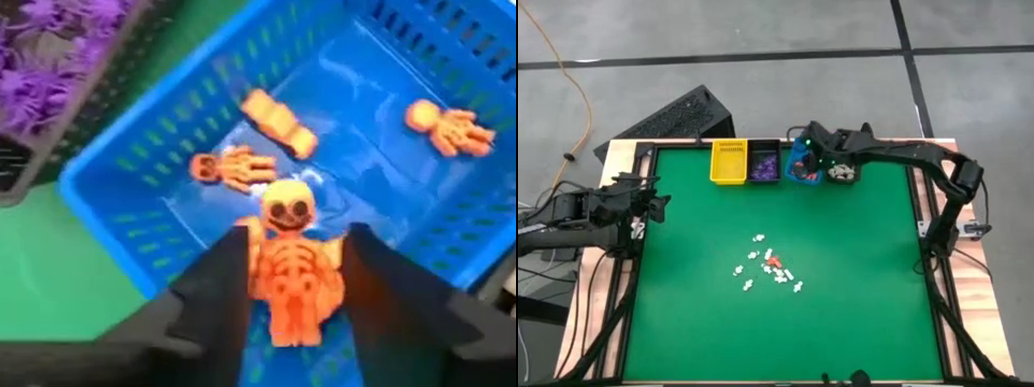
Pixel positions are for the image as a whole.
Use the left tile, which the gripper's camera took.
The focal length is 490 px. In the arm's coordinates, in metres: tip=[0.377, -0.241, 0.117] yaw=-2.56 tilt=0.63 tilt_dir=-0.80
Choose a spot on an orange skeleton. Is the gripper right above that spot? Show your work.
Orange skeleton: pixel (290, 265)
Spot straight below the gripper: (303, 262)
Offset right in the picture ≈ -0.005 m
Offset up in the picture ≈ 0.000 m
Picture right, in the arm's axes = (cos(yaw), sin(yaw)) = (cos(-2.56), sin(-2.56)) = (-0.836, -0.549)
Picture up, in the arm's axes = (-sin(yaw), cos(yaw)) = (0.549, -0.836)
Move = offset right × picture right + offset up × picture up = -0.005 × (-0.836, -0.549) + 0.000 × (0.549, -0.836) = (0.004, 0.003) m
New position = tip + move = (0.377, -0.241) + (0.004, 0.003) = (0.381, -0.238) m
Distance to move = √(0.004² + 0.003²) = 0.005 m
Lined up (within 0.02 m)? 0.005 < 0.02, so yes
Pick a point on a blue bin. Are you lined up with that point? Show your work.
Blue bin: pixel (442, 90)
Spot straight below the gripper: (303, 262)
Offset right in the picture ≈ 0.060 m
Offset up in the picture ≈ 0.075 m
Picture right, in the arm's axes = (cos(yaw), sin(yaw)) = (cos(-2.56), sin(-2.56)) = (-0.836, -0.549)
Picture up, in the arm's axes = (-sin(yaw), cos(yaw)) = (0.549, -0.836)
Move = offset right × picture right + offset up × picture up = 0.060 × (-0.836, -0.549) + 0.075 × (0.549, -0.836) = (-0.009, -0.096) m
New position = tip + move = (0.377, -0.241) + (-0.009, -0.096) = (0.368, -0.337) m
Distance to move = √((-0.009)² + (-0.096)²) = 0.096 m
Lined up (within 0.02 m)? 0.096 ≥ 0.02, so no
